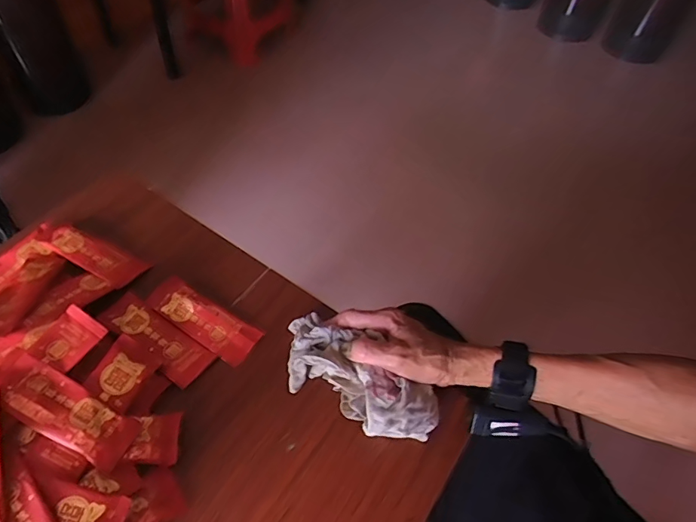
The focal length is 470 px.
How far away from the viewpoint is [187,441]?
440mm

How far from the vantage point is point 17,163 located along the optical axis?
58.10 inches

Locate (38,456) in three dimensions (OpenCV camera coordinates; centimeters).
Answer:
(-26.1, 16.5, 37.9)

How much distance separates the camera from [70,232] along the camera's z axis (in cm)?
55.2

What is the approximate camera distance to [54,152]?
5.124 ft

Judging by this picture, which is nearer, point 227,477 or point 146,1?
point 227,477

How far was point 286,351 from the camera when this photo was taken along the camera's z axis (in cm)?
49.5

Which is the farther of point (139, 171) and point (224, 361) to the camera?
point (139, 171)

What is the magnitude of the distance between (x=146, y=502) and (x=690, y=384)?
462mm

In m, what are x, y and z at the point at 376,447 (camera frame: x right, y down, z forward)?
(0.027, 0.179, 0.450)

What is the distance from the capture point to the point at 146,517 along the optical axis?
388 millimetres

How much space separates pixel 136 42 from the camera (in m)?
1.61

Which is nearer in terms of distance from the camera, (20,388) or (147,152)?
(20,388)

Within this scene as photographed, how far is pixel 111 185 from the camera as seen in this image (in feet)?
2.06

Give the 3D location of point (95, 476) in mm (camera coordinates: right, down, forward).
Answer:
(-220, 187, 395)

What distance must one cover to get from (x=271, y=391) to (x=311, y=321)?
3.23 inches

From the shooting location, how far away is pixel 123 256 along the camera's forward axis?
1.783 feet

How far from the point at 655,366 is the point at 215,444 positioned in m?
0.40

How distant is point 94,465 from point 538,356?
1.323 ft

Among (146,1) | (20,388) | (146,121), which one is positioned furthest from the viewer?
(146,121)

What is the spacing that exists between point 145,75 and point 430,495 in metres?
1.73

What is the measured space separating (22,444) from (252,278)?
0.906 ft

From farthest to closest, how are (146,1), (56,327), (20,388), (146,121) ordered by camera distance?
(146,121) → (146,1) → (56,327) → (20,388)
